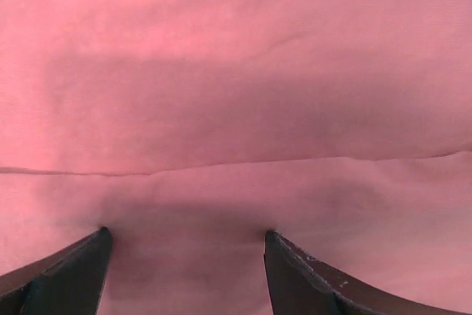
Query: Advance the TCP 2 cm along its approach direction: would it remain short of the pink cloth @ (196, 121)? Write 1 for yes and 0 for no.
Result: 1
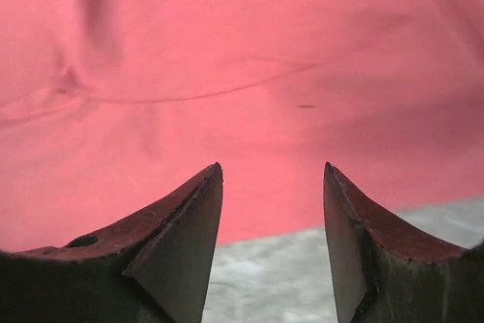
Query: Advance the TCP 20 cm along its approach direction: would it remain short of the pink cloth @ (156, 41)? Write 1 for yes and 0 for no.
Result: 0
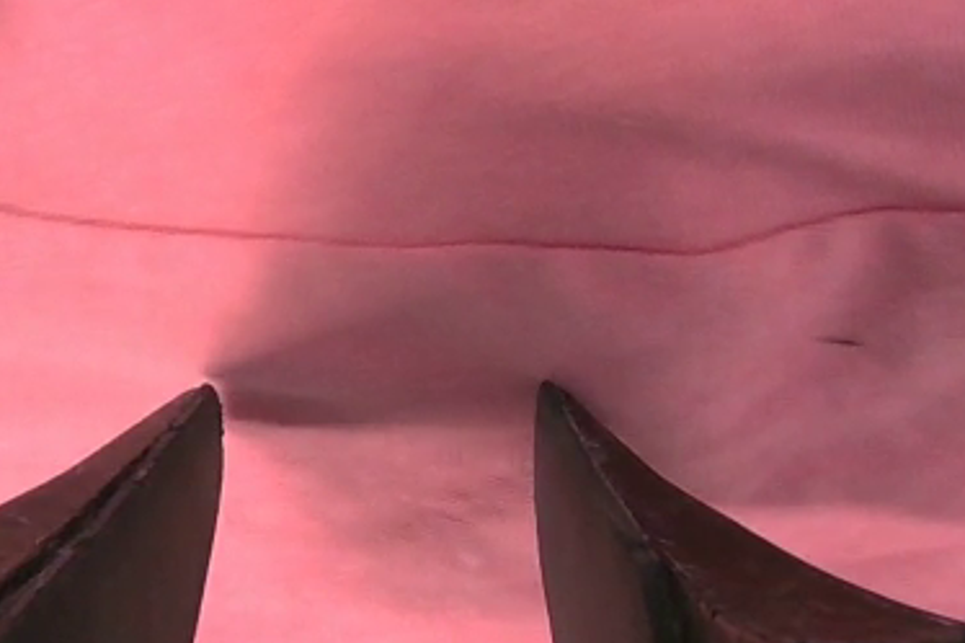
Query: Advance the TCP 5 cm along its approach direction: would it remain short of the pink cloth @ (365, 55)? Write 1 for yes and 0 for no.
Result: 0
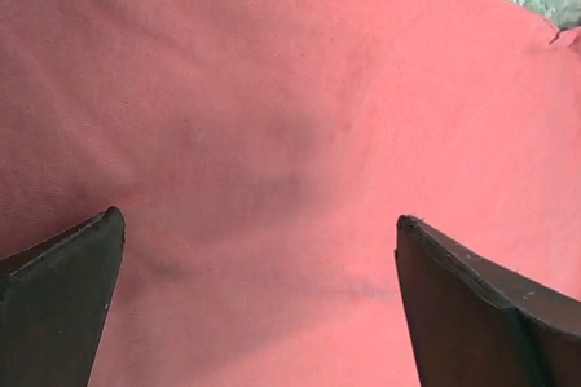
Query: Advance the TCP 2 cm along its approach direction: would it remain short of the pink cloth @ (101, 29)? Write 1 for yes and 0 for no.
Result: 1
